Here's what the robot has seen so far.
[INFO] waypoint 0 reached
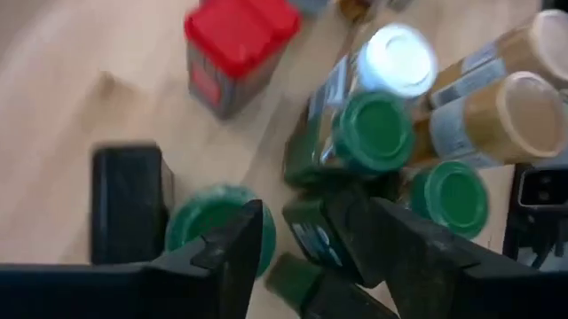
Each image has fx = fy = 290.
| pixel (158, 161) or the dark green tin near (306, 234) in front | pixel (158, 161) |
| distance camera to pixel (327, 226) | 6 in |
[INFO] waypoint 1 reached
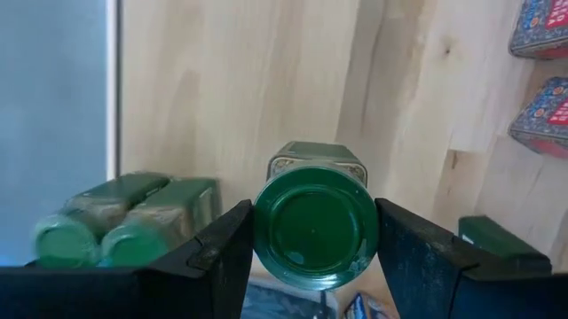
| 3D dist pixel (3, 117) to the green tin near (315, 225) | 16 in |
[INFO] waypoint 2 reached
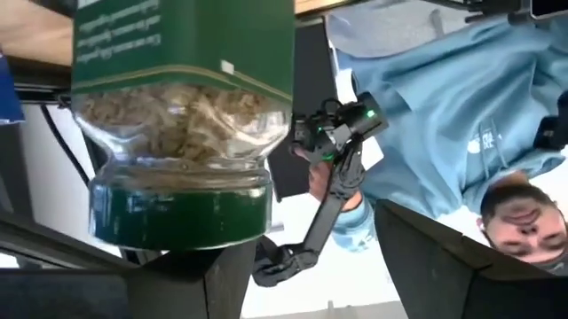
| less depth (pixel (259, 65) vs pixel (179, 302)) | pixel (179, 302) |
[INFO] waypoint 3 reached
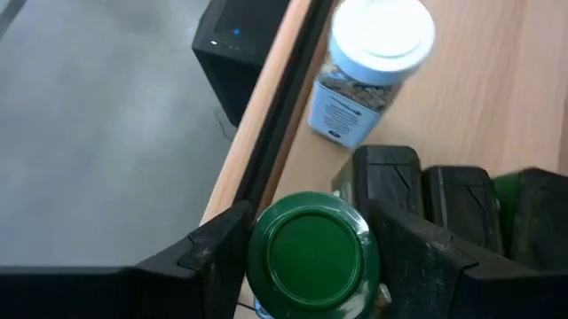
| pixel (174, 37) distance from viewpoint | 50 in |
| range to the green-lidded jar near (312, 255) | 3 in |
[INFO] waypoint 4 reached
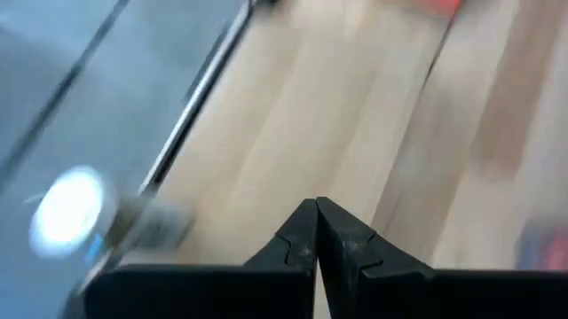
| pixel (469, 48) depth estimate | 12 in |
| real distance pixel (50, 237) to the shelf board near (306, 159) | 7 in |
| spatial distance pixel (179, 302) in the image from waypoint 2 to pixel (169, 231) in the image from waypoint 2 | 1 in |
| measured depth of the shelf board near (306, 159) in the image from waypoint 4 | 10 in |
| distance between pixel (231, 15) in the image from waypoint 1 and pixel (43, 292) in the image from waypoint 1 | 9 in |
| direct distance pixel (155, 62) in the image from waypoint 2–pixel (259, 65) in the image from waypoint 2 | 1 in |
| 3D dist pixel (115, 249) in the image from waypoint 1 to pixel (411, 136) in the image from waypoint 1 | 10 in |
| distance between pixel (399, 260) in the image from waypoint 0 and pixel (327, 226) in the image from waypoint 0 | 3 in |
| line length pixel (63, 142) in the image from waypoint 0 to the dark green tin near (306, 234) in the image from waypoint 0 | 7 in |
